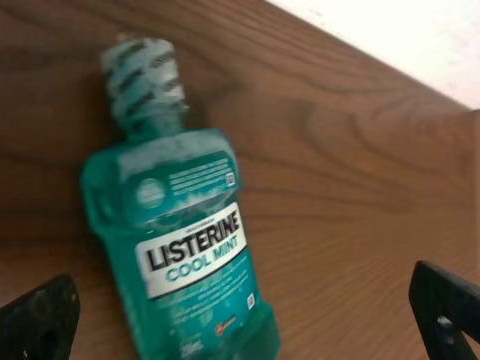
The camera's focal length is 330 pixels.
Q: remaining TCP advance to the bottle? In millimeters, please. Say it as you would aloud.
A: Thirty-nine millimetres
Q: Looking at the image, does the bottle sit to the right of the end effector?
A: No
Q: Which way in the onboard image, up or down, gets the tool pointing at the bottle?
A: Up
